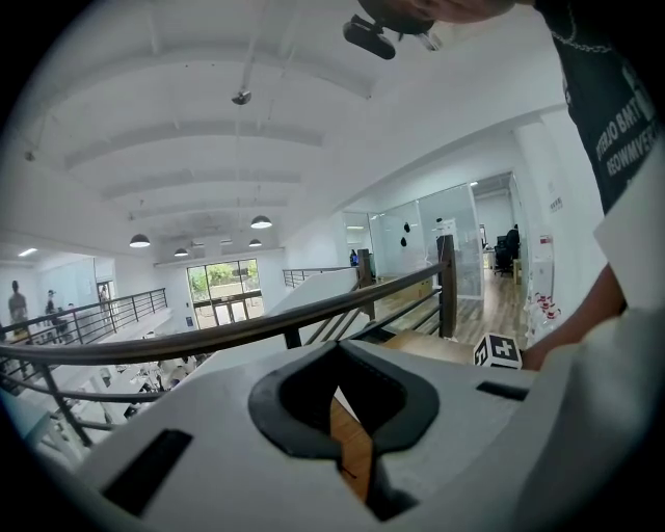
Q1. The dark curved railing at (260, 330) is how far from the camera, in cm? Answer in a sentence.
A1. That's 50 centimeters.

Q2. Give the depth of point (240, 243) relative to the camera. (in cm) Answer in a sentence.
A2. I'd estimate 604 centimeters.

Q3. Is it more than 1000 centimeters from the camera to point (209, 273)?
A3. No.

